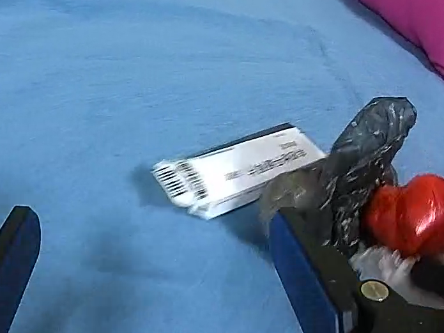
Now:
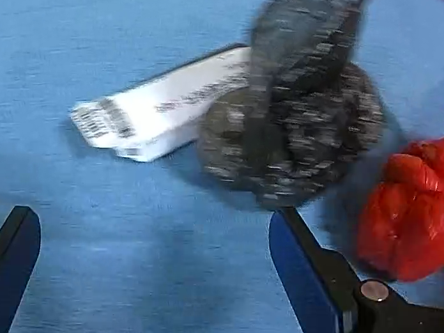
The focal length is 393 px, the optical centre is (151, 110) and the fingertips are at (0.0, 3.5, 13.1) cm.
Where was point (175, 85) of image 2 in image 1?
[240, 156]
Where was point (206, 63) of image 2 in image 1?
[265, 139]
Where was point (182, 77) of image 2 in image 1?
[246, 149]
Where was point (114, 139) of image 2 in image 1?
[190, 198]
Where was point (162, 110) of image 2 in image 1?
[230, 177]
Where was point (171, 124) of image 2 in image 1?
[235, 191]
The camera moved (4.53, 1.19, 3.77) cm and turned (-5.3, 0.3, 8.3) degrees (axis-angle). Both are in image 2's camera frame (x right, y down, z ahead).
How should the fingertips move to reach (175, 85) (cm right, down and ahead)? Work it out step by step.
In image 1: (240, 156)
Lens distortion: small
Corrected for the turn = (240, 156) rotated by (5.3, -0.3, -8.3) degrees = (240, 106)
Parallax in x = 240 − 175 = 65 px
Pixels from centre = 240 − 151 = 89 px
Depth = (focal length × move right − pixels from centre × move ahead) / parallax = (393 × 4.53 − 89 × 3.77) / 65 = (1780.29 − 335.53) / 65 = 1444.76 / 65 = 22.2 cm
Right of the camera = (x − centre x) × depth / focal length = (175 − 151) × 22.2 / 393 = 1.4 cm
Down from the camera = (y − centre y) × depth / focal length = (85 − 110) × 22.2 / 393 = -1.4 cm
Offset = (right, down, depth) − fingertips = (1.4, -1.4, 22.2) − (0.0, 3.5, 13.1) = (1.4, -4.9, 9.1) cm
Would closing now pinch that exact spot? no
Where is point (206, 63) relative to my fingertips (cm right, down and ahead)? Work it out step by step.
In image 1: (265, 139)
Lens distortion: small
Corrected for the turn = (265, 139) rotated by (5.3, -0.3, -8.3) degrees = (263, 86)
Parallax in x = 263 − 206 = 57 px
Pixels from centre = 263 − 151 = 112 px
Depth = (focal length × move right − pixels from centre × move ahead) / parallax = (393 × 4.53 − 112 × 3.77) / 57 = (1780.29 − 422.24) / 57 = 1358.05 / 57 = 23.8 cm
Right of the camera = (x − centre x) × depth / focal length = (206 − 151) × 23.8 / 393 = 3.3 cm
Down from the camera = (y − centre y) × depth / focal length = (63 − 110) × 23.8 / 393 = -2.8 cm
Offset = (right, down, depth) − fingertips = (3.3, -2.8, 23.8) − (0.0, 3.5, 13.1) = (3.3, -6.3, 10.7) cm
Would closing now pinch that exact spot? no
